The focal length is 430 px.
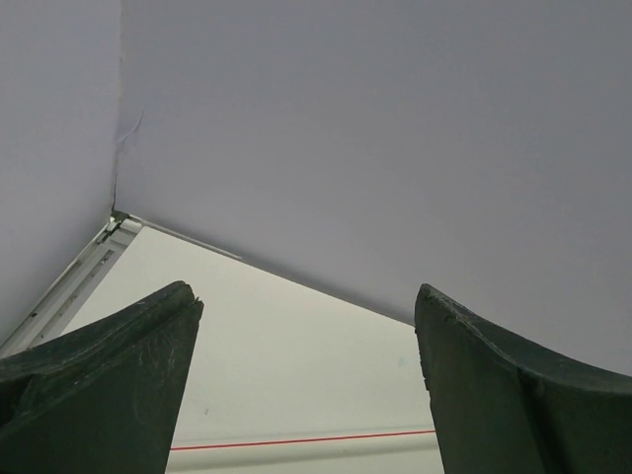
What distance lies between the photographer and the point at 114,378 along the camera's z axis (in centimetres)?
9.0

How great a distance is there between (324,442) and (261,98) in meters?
0.42

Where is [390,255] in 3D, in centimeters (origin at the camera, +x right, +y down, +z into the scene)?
(11.3, 2.8, 64.7)

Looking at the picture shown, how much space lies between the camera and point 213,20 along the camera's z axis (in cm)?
48.3

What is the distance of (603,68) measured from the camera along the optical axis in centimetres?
43.8

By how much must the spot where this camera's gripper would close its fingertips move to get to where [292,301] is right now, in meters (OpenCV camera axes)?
(-0.031, 0.081, 0.509)

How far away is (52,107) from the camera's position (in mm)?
439

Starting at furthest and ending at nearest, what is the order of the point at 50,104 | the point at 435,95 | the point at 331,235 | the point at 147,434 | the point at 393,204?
the point at 331,235 > the point at 393,204 > the point at 435,95 > the point at 50,104 > the point at 147,434

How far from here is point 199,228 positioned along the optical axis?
68.8 centimetres

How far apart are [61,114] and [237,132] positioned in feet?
0.66

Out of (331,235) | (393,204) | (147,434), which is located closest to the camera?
(147,434)

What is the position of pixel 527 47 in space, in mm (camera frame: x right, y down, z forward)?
(218, -195, 439)

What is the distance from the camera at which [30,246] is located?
0.50 metres

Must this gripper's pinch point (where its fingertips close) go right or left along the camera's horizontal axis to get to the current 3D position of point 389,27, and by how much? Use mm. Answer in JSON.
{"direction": "right", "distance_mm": 82}

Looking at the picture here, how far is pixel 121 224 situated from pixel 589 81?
660mm

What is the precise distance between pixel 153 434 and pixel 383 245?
54.9 cm

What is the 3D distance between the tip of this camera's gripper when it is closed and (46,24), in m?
0.39

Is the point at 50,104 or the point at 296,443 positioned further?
the point at 296,443

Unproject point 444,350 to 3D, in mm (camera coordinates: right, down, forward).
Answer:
(33, 29, 108)

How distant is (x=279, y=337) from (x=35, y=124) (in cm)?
38.4

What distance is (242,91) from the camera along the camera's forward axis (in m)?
0.53

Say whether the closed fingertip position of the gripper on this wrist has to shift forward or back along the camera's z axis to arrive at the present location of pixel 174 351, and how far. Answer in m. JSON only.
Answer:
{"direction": "back", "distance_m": 0.025}

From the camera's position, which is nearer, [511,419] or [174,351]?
[511,419]

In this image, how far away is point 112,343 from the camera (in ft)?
0.30

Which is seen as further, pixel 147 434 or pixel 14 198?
pixel 14 198

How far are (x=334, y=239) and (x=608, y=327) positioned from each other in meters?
0.45

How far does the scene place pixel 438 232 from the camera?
60.4cm
